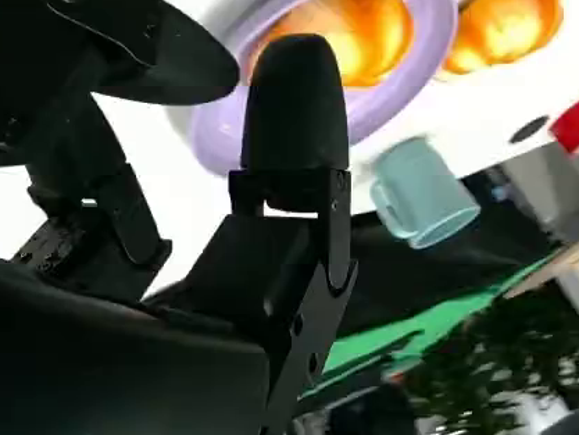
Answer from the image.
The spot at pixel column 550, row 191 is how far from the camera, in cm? 213.2 cm
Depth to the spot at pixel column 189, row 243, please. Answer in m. 0.534 m
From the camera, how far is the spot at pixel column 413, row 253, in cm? 108.8 cm
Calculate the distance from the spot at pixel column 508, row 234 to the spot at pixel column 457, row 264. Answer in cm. 17.3 cm
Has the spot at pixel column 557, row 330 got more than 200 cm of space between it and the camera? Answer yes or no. yes
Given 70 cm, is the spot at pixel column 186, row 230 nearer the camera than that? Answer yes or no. yes
